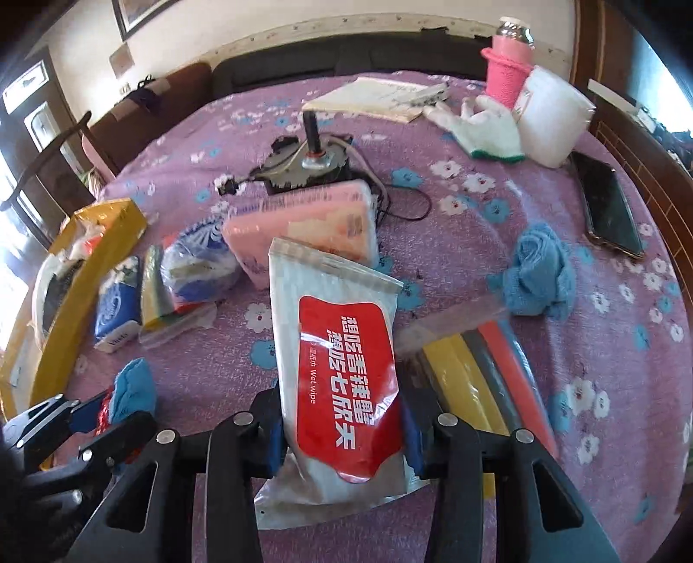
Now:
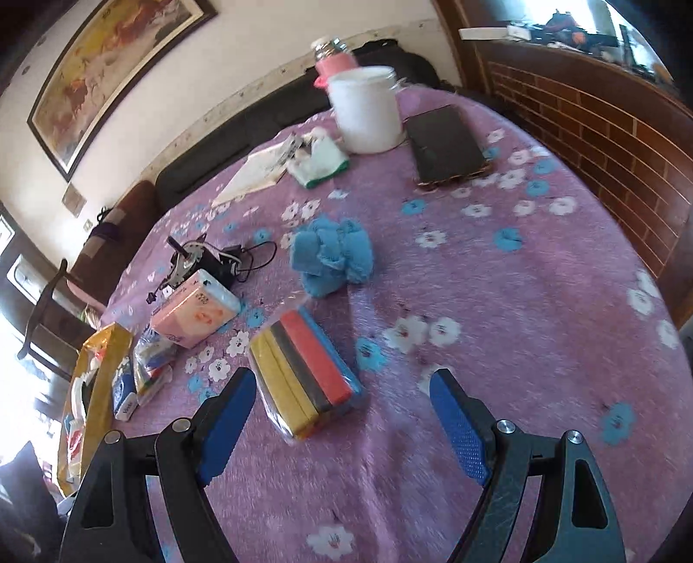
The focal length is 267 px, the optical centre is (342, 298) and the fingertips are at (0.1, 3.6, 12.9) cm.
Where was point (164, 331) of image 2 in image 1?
[245, 249]
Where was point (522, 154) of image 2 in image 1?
[661, 264]
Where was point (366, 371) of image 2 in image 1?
[563, 434]
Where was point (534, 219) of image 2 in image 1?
[659, 331]
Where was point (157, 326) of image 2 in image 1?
[235, 236]
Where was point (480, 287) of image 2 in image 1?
[624, 373]
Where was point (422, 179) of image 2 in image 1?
[595, 230]
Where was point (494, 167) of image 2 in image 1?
[642, 259]
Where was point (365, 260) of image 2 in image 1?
[571, 301]
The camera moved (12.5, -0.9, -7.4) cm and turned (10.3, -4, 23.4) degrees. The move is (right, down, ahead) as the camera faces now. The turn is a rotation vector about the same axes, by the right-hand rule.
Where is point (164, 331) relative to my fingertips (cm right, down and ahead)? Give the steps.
Match in image 1: (245, 249)
Lens distortion: too large to triangulate
Depth ≈ 20.9 cm
Right of the camera ≈ -16.7 cm
Down from the camera ≈ 3.1 cm
Offset = (right, down, depth) − fingertips = (-16.7, 3.1, 20.9) − (0.1, 3.6, 12.9) = (-16.8, -0.5, 8.0) cm
Would closing now pinch that exact spot? no
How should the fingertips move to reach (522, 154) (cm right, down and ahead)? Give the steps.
Match in image 1: (661, 264)
Lens distortion: too large to triangulate
Depth ≈ 17.5 cm
Right of the camera ≈ 16.4 cm
Down from the camera ≈ -13.2 cm
Offset = (right, down, depth) − fingertips = (16.4, -13.2, 17.5) − (0.1, 3.6, 12.9) = (16.3, -16.8, 4.6) cm
Would closing now pinch that exact spot? no
